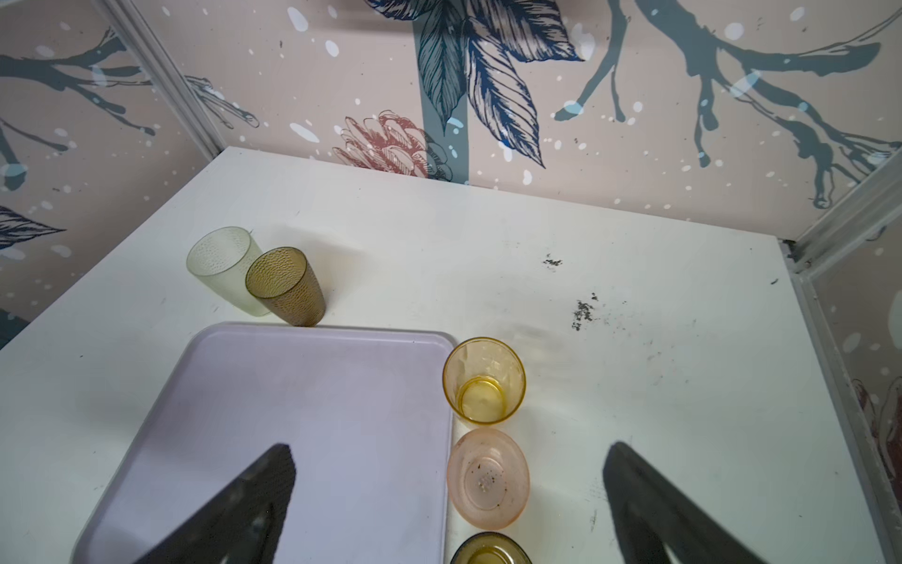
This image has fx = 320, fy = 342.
Question: Cropping away the half of the image without the dark brown dimpled translucent tumbler, which half would be kept, right or left? Return JSON.
Answer: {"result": "left"}

Question: If x were measured rightward from the left edge, which of the dark brown dimpled translucent tumbler and the image centre would have the higher x, the object or the centre? Return JSON.
Answer: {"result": "the centre"}

